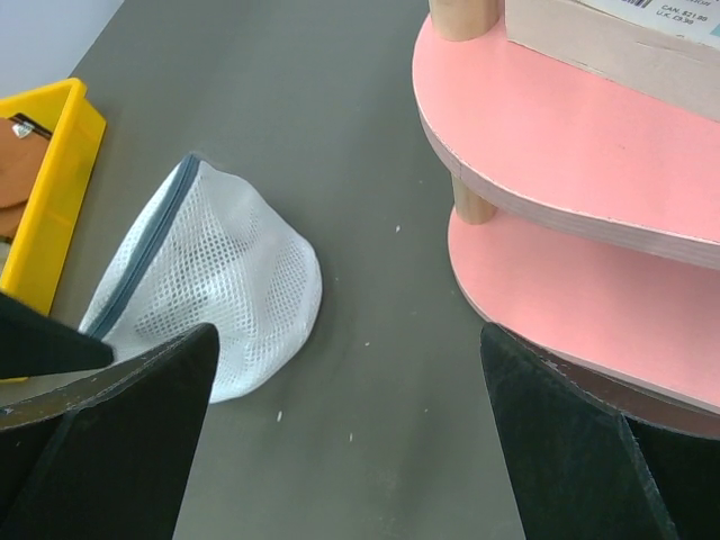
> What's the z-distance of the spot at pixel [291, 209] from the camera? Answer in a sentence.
The camera sees the spot at pixel [291, 209] at a depth of 43.3 cm.
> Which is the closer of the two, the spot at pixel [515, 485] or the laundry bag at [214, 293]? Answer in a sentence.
The nearer to the camera, of the spot at pixel [515, 485] and the laundry bag at [214, 293], is the spot at pixel [515, 485].
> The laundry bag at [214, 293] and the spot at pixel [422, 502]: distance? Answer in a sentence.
The distance from the laundry bag at [214, 293] to the spot at pixel [422, 502] is 19.9 cm.
